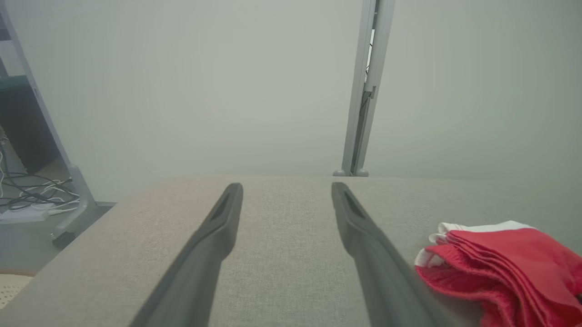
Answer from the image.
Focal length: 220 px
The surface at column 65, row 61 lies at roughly 24.4 inches from the camera.
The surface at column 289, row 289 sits 8.7 inches from the camera.
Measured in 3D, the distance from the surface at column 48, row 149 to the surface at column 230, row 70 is 56.1 inches.
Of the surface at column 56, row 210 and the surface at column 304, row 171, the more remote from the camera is the surface at column 56, row 210.
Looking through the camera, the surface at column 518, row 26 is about 20.4 inches away.
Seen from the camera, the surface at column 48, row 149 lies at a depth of 49.3 inches.
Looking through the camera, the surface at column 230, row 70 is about 24.1 inches away.
